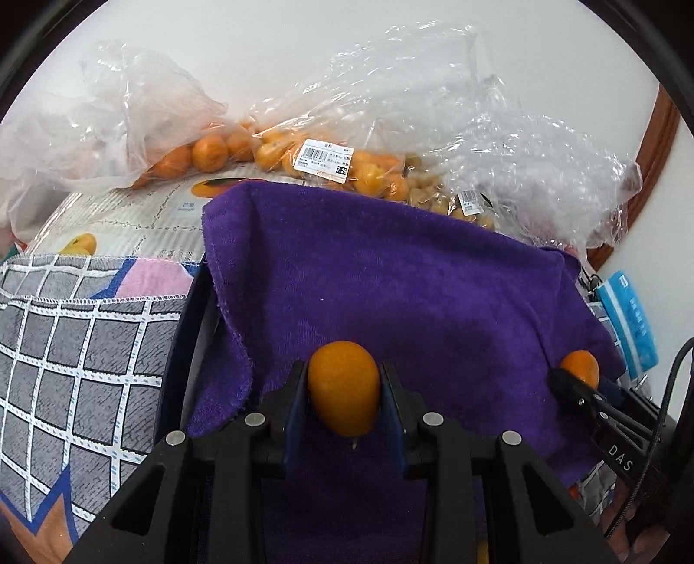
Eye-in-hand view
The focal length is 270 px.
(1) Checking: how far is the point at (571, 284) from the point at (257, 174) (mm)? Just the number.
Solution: 352
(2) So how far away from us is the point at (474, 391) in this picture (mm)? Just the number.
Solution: 143
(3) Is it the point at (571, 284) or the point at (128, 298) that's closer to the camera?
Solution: point at (128, 298)
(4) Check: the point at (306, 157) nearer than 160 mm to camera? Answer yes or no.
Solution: No.
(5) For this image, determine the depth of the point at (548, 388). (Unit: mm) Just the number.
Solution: 155
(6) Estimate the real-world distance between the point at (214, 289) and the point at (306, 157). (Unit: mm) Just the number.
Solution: 185
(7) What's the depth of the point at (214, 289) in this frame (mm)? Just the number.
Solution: 109
